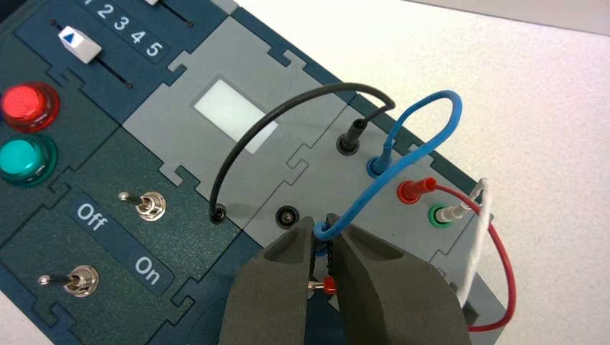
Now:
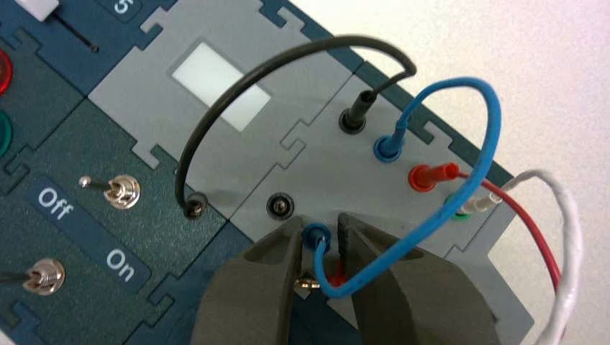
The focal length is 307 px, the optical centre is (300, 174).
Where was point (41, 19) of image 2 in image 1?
[86, 62]
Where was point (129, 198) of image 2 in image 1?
[157, 212]
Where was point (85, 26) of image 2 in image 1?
[122, 66]
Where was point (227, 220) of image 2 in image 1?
[241, 229]
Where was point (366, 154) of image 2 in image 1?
[360, 172]
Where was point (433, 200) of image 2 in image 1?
[419, 211]
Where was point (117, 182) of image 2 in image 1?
[147, 197]
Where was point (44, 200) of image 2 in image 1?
[83, 213]
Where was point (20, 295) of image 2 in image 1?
[59, 297]
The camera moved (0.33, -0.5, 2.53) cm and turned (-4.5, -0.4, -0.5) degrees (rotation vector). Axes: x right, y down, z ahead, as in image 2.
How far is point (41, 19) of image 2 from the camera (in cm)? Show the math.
Match in image 1: (86, 62)
Lens distortion: small
Without the rotation = (86, 62) rotated by (4.5, 0.4, 0.5) degrees = (83, 33)
Parallax in x = 83 − 41 = 42 px
Pixels from centre = 83 − 300 = -217 px
Depth = (focal length × move right − pixels from centre × move ahead) / parallax = (307 × 0.33 − (-217) × 2.53) / 42 = (101.31 − (-549.01)) / 42 = 650.32 / 42 = 15.5 cm
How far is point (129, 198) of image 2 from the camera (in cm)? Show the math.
Match in image 1: (157, 212)
Lens distortion: small
Without the rotation = (157, 212) rotated by (4.5, 0.4, 0.5) degrees = (160, 186)
Parallax in x = 160 − 129 = 31 px
Pixels from centre = 160 − 300 = -140 px
Depth = (focal length × move right − pixels from centre × move ahead) / parallax = (307 × 0.33 − (-140) × 2.53) / 31 = (101.31 − (-354.2)) / 31 = 455.51 / 31 = 14.7 cm
